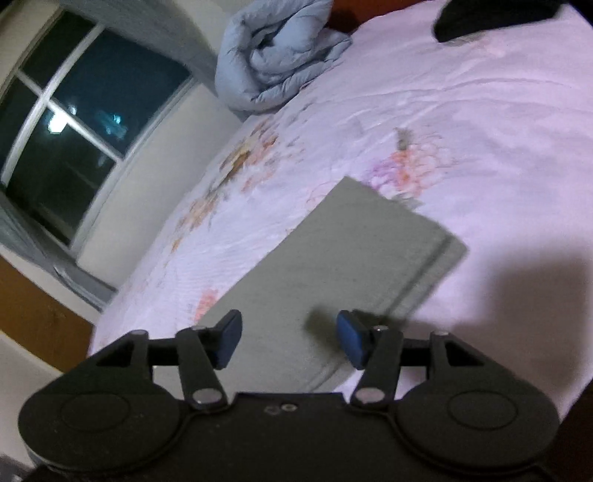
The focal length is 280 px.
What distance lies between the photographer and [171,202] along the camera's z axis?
67.61 inches

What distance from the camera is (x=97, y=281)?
167.3 centimetres

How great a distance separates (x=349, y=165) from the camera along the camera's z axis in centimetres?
30.9

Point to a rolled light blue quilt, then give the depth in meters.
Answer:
(281, 62), 0.717 meters

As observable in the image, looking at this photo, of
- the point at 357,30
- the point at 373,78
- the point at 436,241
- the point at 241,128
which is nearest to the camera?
the point at 436,241

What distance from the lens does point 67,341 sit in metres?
1.719

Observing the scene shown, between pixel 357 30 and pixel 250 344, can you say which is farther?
pixel 357 30

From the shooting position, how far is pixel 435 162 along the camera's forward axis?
8.30 inches

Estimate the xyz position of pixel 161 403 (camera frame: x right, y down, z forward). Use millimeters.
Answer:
(-29, 34, 50)

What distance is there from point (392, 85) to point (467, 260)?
0.346 m

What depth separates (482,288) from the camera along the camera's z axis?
132mm

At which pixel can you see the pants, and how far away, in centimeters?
(355, 244), 22.9 centimeters

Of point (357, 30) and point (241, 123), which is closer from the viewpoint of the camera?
point (357, 30)

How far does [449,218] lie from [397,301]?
0.072 metres

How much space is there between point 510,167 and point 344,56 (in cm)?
76.8

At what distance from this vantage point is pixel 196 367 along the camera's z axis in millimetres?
70

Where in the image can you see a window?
[74,134]

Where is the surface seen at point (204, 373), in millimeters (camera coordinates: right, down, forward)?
(-23, 32, 67)

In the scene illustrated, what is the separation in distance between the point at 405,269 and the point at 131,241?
194.7cm

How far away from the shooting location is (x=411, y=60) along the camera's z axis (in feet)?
1.191
